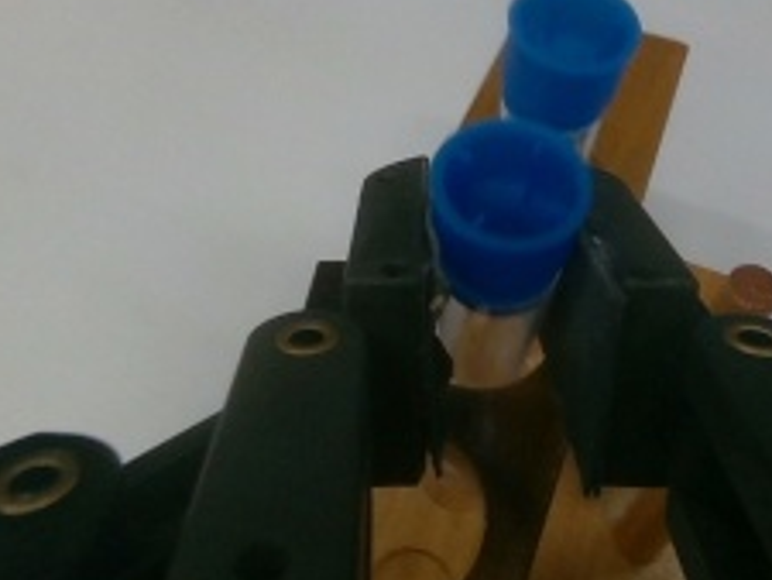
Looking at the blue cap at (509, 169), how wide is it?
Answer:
About 16 millimeters
